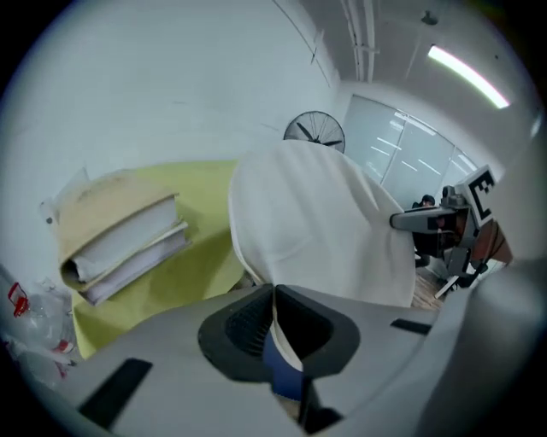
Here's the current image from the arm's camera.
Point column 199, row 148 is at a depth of 66.2cm.
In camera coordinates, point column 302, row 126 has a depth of 123.2cm.
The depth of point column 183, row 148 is 58.3cm.
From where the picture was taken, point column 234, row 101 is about 64.3cm away.
